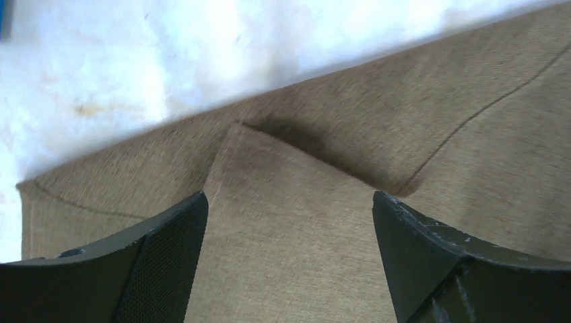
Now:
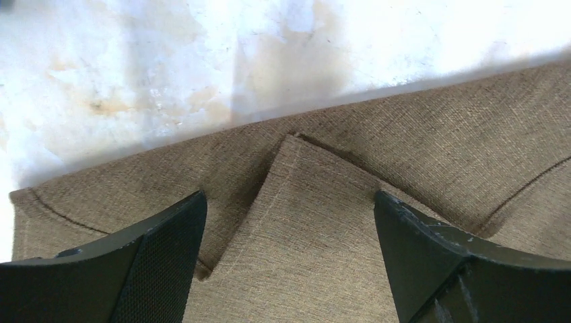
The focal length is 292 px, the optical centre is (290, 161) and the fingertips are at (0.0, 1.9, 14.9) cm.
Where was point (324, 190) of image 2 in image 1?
[266, 168]
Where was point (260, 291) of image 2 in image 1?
[231, 259]
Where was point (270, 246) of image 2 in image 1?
[227, 218]
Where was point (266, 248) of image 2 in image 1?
[223, 220]
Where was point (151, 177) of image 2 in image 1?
[123, 161]
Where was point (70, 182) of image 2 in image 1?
[61, 170]
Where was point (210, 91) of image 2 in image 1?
[166, 89]
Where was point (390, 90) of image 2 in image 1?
[308, 74]
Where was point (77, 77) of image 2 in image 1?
[62, 87]
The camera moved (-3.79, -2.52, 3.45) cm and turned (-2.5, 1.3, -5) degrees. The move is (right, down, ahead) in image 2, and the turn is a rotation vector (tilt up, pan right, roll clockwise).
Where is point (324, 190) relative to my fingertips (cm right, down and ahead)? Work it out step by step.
Match in image 1: (266, 168)
Lens distortion: small
Corrected for the turn = (266, 168) rotated by (2.5, -1.3, 5) degrees = (259, 153)
Disparity in x = 259 − 324 = -65 px
Pixels from centre = 259 − 290 = -31 px
Depth = (focal length × move right − pixels from centre × move ahead) / disparity = (292 × (-3.79) − (-31) × 3.45) / (-65) = (-1106.68 − (-106.95)) / (-65) = -999.73 / (-65) = 15.4 cm
Right of the camera = (x − centre x) × depth / focal length = (324 − 290) × 15.4 / 292 = 1.8 cm
Down from the camera = (y − centre y) × depth / focal length = (190 − 161) × 15.4 / 292 = 1.5 cm
From the fingertips = (right, down, depth) − fingertips = (1.8, 1.5, 15.4) − (0.0, 1.9, 14.9) = (1.8, -0.4, 0.5) cm
Is that point where the fingertips would close? maybe
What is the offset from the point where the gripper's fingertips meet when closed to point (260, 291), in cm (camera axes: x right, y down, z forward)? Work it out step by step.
Match in image 1: (231, 259)
Lens distortion: small
Corrected for the turn = (231, 259) rotated by (2.5, -1.3, 5) degrees = (217, 240)
Disparity in y = 240 − 291 = -51 px
Pixels from centre = 240 − 161 = 79 px
Depth = (focal length × move down − pixels from centre × move ahead) / disparity = (292 × (-2.52) − 79 × 3.45) / (-51) = (-735.84 − 272.55) / (-51) = -1008.39 / (-51) = 19.8 cm
Right of the camera = (x − centre x) × depth / focal length = (260 − 290) × 19.8 / 292 = -2.0 cm
Down from the camera = (y − centre y) × depth / focal length = (291 − 161) × 19.8 / 292 = 8.8 cm
From the fingertips = (right, down, depth) − fingertips = (-2.0, 8.8, 19.8) − (0.0, 1.9, 14.9) = (-2.0, 6.9, 4.9) cm
Is that point where the fingertips would close? no
